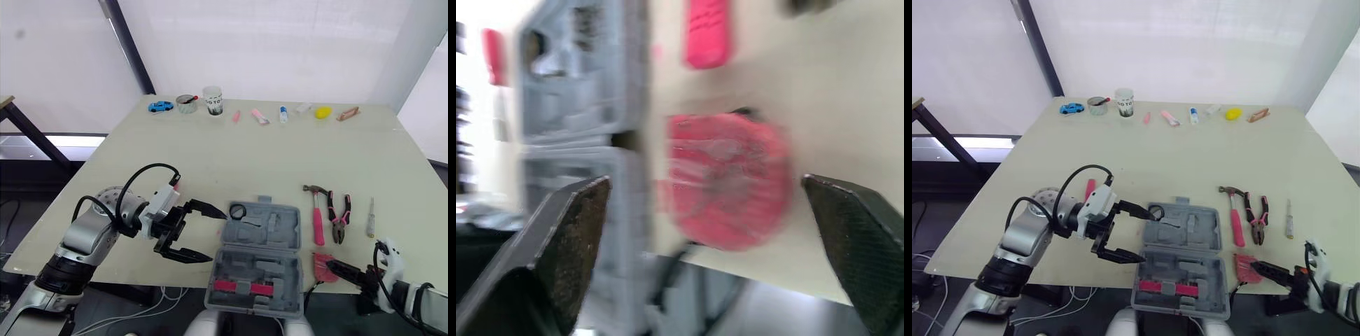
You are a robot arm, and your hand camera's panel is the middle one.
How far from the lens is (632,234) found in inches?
6.52

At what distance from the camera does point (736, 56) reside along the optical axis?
118 millimetres

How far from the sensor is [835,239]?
0.077 m

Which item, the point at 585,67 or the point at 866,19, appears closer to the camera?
the point at 866,19

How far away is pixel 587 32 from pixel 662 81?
7.3 cm

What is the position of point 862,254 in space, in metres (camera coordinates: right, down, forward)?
(0.044, 0.021, 0.066)

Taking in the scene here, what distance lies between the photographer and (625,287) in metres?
0.170

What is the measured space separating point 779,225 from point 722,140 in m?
0.038

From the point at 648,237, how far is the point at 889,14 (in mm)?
146

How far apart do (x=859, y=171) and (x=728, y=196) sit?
4.4 cm

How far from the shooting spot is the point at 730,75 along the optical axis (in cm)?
12.1

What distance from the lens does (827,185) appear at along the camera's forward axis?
0.081 m

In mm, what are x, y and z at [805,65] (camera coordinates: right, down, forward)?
(44, -37, 98)

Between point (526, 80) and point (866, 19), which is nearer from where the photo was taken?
point (866, 19)

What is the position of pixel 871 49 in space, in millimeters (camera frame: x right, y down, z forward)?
(59, -37, 85)

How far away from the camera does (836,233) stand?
77 millimetres

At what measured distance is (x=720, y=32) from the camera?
12.1cm

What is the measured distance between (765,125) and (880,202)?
5.0 cm

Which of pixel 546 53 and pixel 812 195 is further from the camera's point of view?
pixel 546 53

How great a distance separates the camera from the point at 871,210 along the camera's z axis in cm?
6.4

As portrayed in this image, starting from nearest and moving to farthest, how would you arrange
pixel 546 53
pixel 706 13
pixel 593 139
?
pixel 706 13 → pixel 593 139 → pixel 546 53

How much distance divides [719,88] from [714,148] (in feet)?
0.117

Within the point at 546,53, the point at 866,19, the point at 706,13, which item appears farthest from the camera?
the point at 546,53
